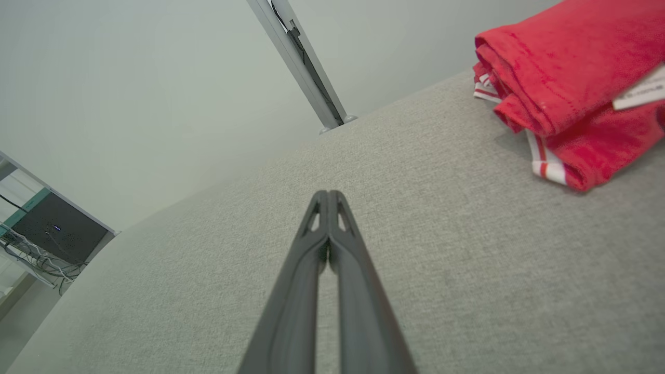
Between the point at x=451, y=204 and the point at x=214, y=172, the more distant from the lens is the point at x=214, y=172.
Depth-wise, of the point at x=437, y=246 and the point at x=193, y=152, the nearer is the point at x=437, y=246.
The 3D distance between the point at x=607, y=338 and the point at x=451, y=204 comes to 9.9 cm.
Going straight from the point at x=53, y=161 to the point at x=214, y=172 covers 54.0 cm.
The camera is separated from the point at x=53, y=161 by 78.5 cm.
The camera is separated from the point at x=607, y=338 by 9.8 cm.
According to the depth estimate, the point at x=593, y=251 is 12.1 cm from the camera.
